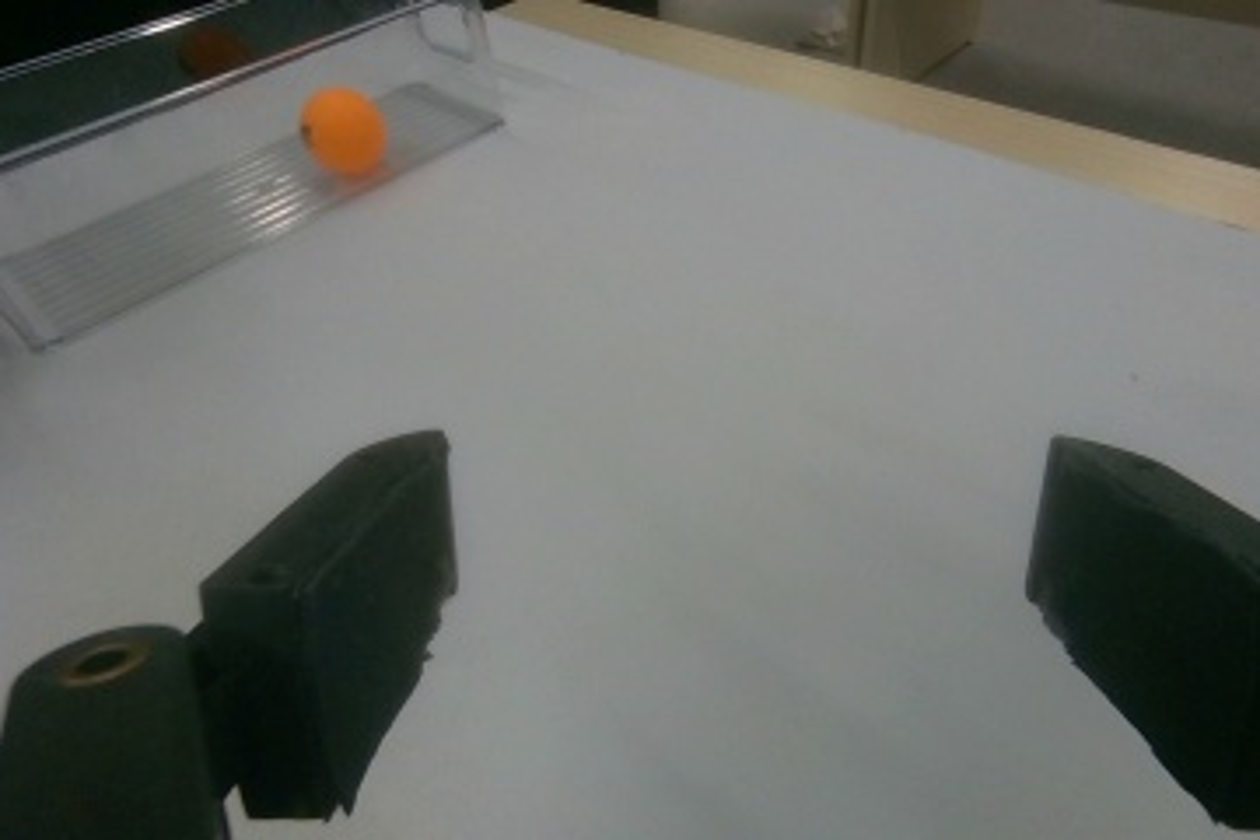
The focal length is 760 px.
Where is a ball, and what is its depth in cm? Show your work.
Position in the image: (348, 131)
Endpoints: (317, 160), (372, 105)
Span in pixels = sqrt((372 - 317)^2 + (160 - 105)^2) = 78 px
Physical span: about 3.8 cm
Distance from the camera = focal length * physical span / span in pixels = 760 * 3.8 / 78 = 37.0 cm
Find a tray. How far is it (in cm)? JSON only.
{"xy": [155, 218], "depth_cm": 38.1}
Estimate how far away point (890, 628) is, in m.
0.21
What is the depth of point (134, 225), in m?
0.38
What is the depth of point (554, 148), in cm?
40.6
